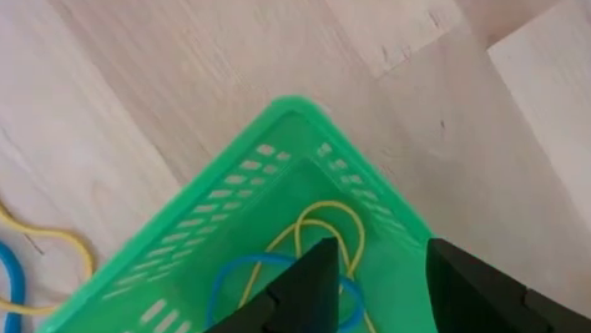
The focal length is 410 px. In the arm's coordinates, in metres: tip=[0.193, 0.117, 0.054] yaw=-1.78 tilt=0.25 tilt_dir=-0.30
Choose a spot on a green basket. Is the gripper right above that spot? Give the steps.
Green basket: pixel (228, 232)
Going straight down, the gripper lands at: (371, 215)
Offset right in the picture: about -0.060 m
Offset up in the picture: about -0.008 m
Picture right, in the arm's axes = (cos(yaw), sin(yaw)) = (cos(-1.78), sin(-1.78)) = (-0.208, -0.978)
Picture up, in the arm's axes = (-sin(yaw), cos(yaw)) = (0.978, -0.208)
Move = offset right * picture right + offset up * picture up = -0.060 * (-0.208, -0.978) + (-0.008) * (0.978, -0.208) = (0.005, 0.060) m
Goal = tip + move = (0.193, 0.117) + (0.005, 0.060) = (0.198, 0.177) m
Distance to move = sqrt(0.005^2 + 0.060^2) = 0.060 m
Lined up (within 0.02 m)? 0.060 >= 0.02, so no
